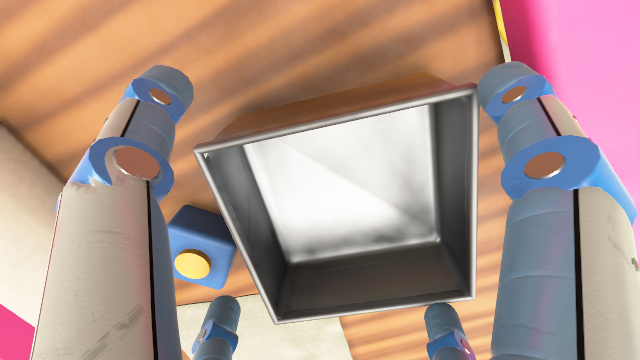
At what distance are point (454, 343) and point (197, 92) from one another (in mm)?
185

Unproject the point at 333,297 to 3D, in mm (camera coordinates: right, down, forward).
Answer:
(9, 74, 182)

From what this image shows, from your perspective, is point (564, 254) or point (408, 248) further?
point (408, 248)

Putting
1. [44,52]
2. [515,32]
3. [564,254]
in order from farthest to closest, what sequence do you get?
[44,52] → [515,32] → [564,254]

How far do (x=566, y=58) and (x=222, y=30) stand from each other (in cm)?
15.8

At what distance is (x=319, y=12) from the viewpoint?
0.470 ft

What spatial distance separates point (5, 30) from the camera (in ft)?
0.498

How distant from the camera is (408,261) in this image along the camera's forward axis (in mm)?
194

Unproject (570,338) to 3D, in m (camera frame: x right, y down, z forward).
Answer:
(0.034, 0.021, 0.039)

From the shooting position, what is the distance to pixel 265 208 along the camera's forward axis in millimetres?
192

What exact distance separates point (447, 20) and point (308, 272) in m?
0.174

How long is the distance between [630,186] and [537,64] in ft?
0.279

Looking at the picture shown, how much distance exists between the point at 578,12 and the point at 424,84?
62 millimetres

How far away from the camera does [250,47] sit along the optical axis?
15.2 centimetres

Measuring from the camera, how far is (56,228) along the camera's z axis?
52mm

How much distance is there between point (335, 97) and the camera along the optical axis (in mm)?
145

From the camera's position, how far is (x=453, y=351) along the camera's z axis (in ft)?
0.427

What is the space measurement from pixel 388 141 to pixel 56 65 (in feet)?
0.628

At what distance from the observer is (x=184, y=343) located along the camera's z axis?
27.2cm

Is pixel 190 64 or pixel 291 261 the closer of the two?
pixel 190 64

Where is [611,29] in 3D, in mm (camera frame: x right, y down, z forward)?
(117, -60, 115)

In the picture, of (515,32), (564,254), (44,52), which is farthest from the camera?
(44,52)

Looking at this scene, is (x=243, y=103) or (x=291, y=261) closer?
(x=243, y=103)
